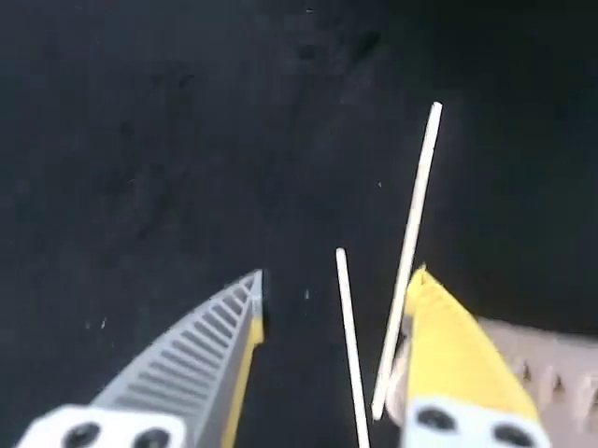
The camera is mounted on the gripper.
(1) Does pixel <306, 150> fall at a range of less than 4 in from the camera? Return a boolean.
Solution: False
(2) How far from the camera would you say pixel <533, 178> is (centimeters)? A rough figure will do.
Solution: It's about 28 cm away.
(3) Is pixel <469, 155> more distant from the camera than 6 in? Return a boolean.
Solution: True
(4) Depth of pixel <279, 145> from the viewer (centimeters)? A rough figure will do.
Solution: Close to 26 cm.
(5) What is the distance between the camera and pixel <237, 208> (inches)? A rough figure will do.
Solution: Approximately 10 in.
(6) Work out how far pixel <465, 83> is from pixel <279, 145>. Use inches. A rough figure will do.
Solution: They're about 5 in apart.
